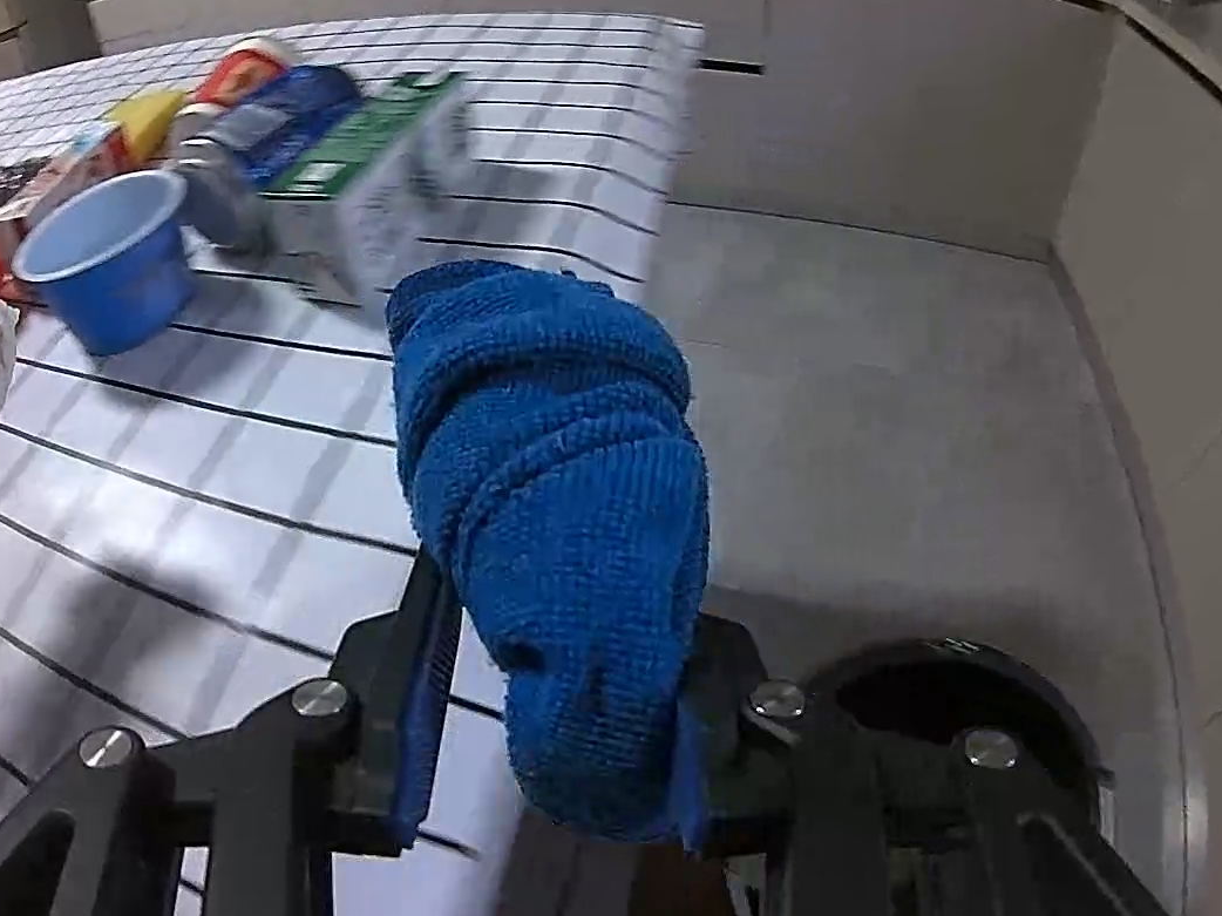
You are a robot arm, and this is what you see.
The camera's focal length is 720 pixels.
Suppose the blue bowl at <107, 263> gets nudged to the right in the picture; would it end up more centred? yes
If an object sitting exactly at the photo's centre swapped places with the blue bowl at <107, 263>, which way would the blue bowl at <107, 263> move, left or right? right
